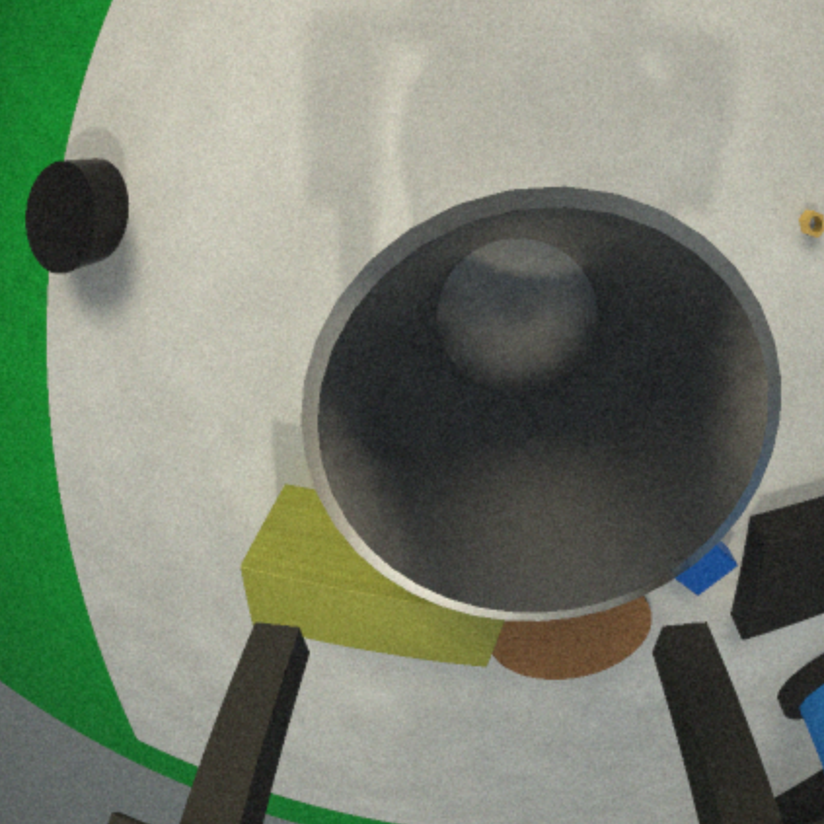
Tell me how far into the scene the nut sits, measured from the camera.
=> ~138 millimetres
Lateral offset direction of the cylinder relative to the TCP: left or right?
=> left
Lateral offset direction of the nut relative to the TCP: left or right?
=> right
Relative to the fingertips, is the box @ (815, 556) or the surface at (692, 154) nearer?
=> the surface at (692, 154)
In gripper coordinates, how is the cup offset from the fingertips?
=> 22 millimetres to the right, then 22 millimetres up, then 84 millimetres forward
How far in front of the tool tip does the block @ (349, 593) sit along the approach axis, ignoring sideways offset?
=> ~45 millimetres
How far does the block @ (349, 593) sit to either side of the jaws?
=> 46 millimetres to the left
